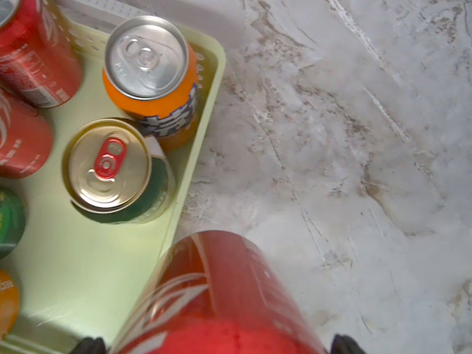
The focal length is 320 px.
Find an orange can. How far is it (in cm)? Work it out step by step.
Location: (150, 58)
Edges: (124, 111), (190, 47)
Apparent size = sqrt((190 - 124)^2 + (111 - 47)^2) = 92 px
True size: about 5.8 cm
Distance = focal length * true size / apparent size = 320 * 5.8 / 92 = 20.2 cm
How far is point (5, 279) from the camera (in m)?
0.272
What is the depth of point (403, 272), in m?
0.312
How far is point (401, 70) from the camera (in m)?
0.344
